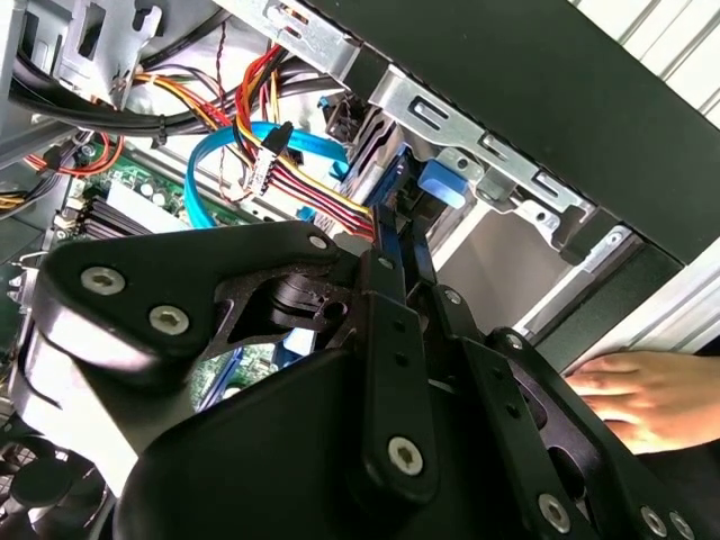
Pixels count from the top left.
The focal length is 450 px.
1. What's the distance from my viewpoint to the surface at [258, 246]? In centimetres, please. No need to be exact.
10 centimetres
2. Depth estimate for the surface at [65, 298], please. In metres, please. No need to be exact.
0.06 metres
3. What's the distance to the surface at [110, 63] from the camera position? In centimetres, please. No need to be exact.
22 centimetres
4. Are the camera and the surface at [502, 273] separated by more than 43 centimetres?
No
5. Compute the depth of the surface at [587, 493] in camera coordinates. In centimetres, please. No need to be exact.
9 centimetres
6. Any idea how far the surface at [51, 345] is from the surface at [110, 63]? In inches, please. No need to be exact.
8 inches
